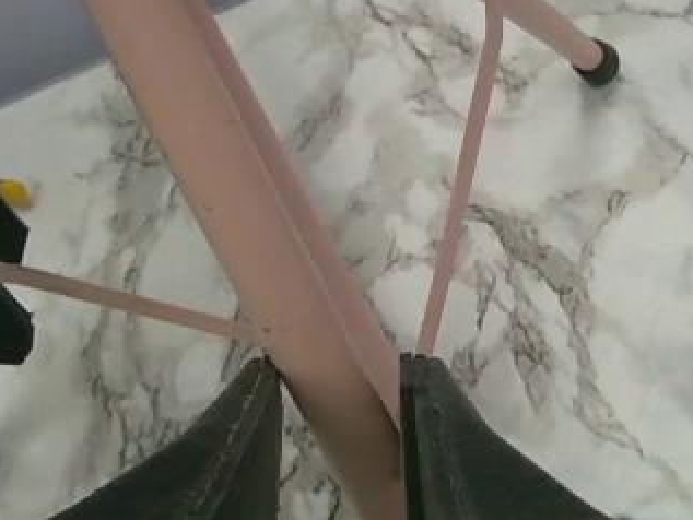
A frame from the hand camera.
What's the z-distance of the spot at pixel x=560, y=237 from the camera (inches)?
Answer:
14.3
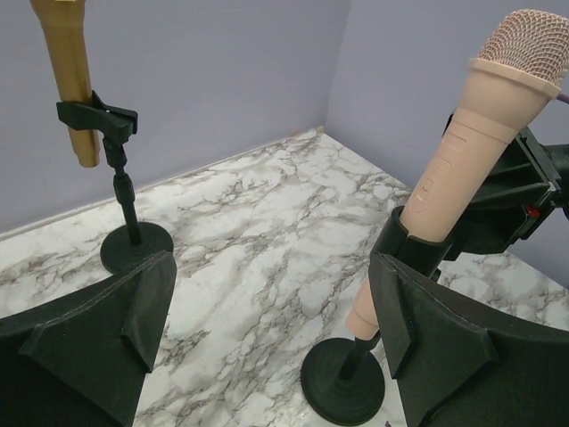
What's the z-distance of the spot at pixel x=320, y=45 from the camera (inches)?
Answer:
31.3
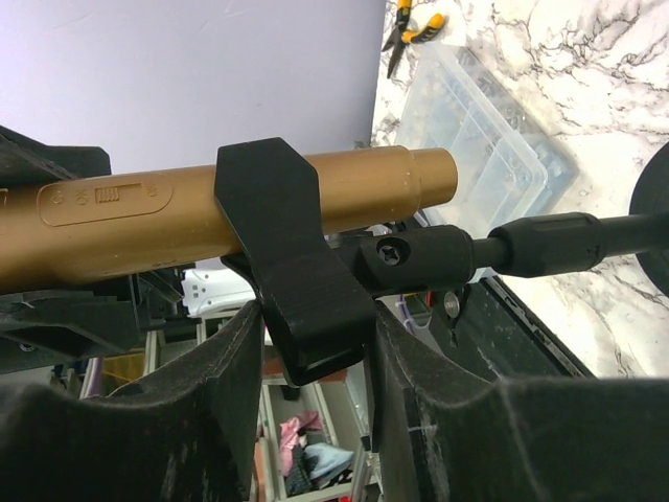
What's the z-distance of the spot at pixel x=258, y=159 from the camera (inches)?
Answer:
5.5
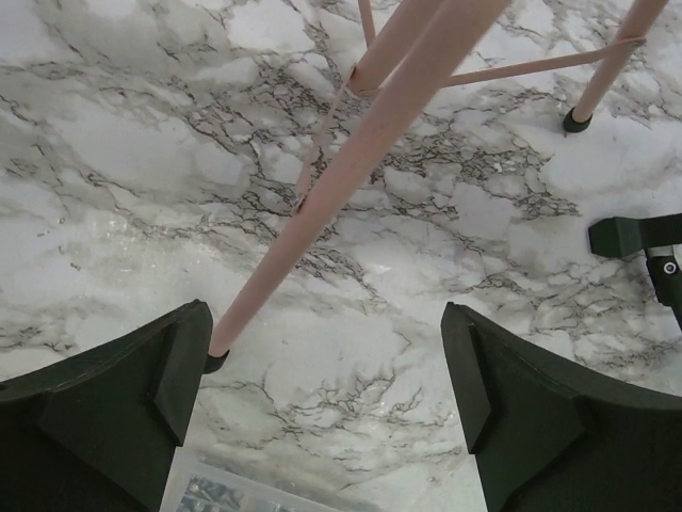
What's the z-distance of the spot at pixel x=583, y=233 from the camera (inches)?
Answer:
14.2
